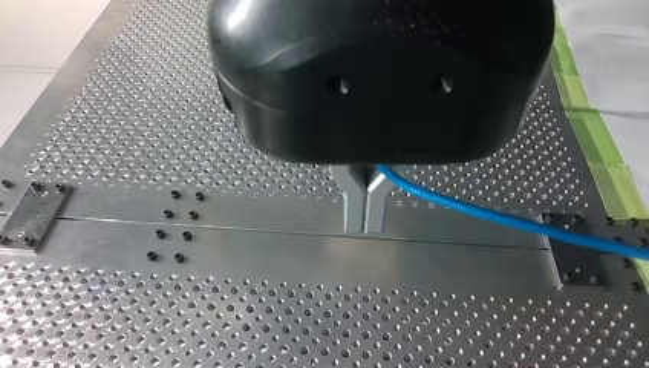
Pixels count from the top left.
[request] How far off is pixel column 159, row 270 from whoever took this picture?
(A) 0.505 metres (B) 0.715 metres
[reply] A
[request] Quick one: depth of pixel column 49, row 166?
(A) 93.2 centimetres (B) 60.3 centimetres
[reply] B
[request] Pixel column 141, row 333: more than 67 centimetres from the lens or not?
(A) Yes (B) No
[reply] B
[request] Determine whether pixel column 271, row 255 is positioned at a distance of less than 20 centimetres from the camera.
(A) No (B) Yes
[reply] A
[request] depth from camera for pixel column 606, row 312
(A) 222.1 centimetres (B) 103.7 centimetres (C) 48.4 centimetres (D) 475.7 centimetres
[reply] C
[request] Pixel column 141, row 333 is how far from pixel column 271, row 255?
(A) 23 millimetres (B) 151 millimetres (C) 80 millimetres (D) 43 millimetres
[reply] B
